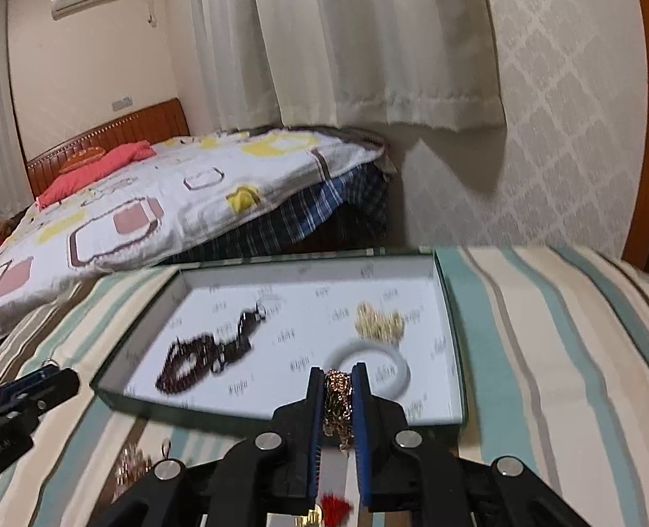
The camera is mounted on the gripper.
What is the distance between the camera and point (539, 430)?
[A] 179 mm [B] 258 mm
A
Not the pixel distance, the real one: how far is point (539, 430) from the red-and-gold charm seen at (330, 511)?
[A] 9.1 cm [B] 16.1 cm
B
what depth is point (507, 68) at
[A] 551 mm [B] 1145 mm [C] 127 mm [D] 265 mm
A
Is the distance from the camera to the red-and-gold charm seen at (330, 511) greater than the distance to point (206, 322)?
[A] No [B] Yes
A
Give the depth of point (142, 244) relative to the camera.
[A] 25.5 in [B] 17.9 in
A
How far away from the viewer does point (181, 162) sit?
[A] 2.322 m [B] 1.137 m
B
